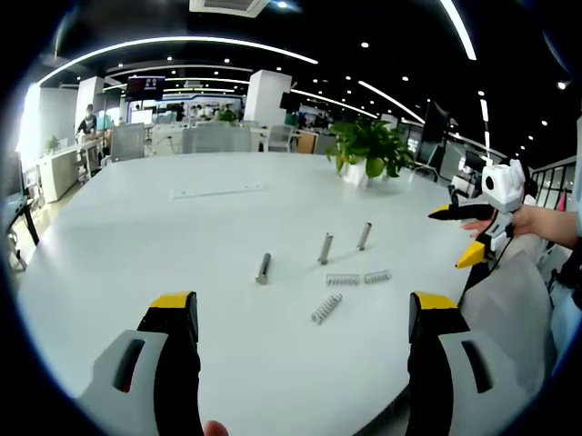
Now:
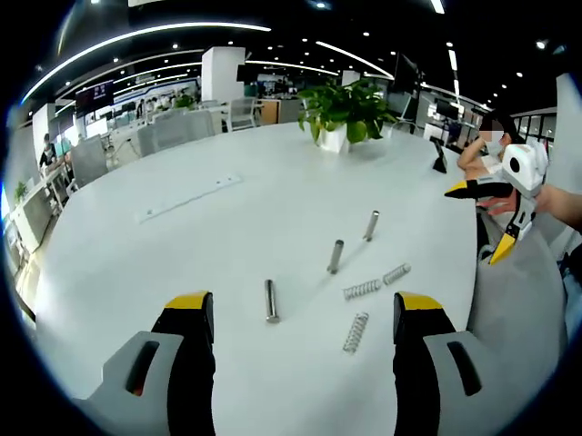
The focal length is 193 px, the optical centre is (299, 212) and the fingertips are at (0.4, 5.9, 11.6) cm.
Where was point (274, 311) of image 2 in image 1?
[265, 274]
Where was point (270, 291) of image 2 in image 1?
[267, 260]
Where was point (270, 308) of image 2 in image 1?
[263, 271]
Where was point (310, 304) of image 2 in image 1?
[296, 279]
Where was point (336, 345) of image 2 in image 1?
[306, 313]
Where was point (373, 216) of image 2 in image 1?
[366, 227]
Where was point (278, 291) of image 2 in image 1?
[273, 264]
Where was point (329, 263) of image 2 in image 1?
[320, 255]
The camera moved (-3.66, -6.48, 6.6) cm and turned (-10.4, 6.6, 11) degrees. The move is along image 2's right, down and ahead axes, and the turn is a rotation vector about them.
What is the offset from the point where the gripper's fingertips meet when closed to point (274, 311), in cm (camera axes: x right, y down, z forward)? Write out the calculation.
Same point in image 1: (265, 274)
Lens distortion: too large to triangulate
Estimated depth ≈ 20.6 cm
Right of the camera ≈ -3.0 cm
Down from the camera ≈ 11.7 cm
Offset = (right, down, depth) - fingertips = (-3.0, 11.7, 20.6) - (0.4, 5.9, 11.6) = (-3.4, 5.8, 9.0) cm
Between the fingers? no
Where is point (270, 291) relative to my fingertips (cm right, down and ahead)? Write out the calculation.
Same point in image 1: (267, 260)
Lens distortion: small
With the camera's turn undone = (267, 260) rotated by (10.4, -6.6, -11) degrees = (252, 232)
Parallax in y = 232 - 291 = -59 px
Pixels from centre = 232 - 212 = 20 px
Depth = (focal length · move down - pixels from centre · move ahead) / parallax = (193 · (-6.48) - 20 · 6.6) / (-59) = (-1250.64 - 132) / (-59) = -1382.64 / (-59) = 23.4 cm
Right of the camera ≈ -3.7 cm
Down from the camera ≈ 10.2 cm
Offset = (right, down, depth) - fingertips = (-3.7, 10.2, 23.4) - (0.4, 5.9, 11.6) = (-4.1, 4.3, 11.8) cm
Between the fingers? no
